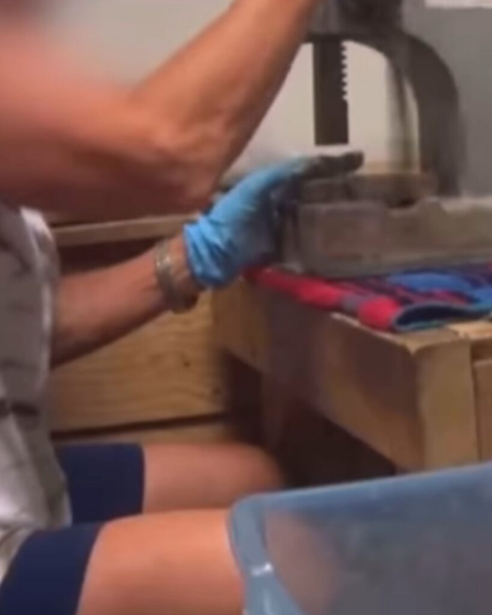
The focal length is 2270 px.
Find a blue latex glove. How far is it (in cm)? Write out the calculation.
Location: (252, 218)
Edge pixels: (191, 269), (357, 152)
Size in pixels = √((357 - 191)² + (269 - 152)²) = 203 px
True size ≈ 19.4 cm
Depth = focal length × true size / size in pixels = 2270 × 19.4 / 203 = 216.9 cm
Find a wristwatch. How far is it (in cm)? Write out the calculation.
Location: (173, 280)
Edge pixels: (157, 244), (187, 311)
Size in pixels = √((187 - 157)² + (311 - 244)²) = 73 px
True size ≈ 7.2 cm
Depth = focal length × true size / size in pixels = 2270 × 7.2 / 73 = 223.9 cm
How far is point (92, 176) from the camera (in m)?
1.85
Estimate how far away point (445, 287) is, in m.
1.95
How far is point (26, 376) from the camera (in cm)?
208.1
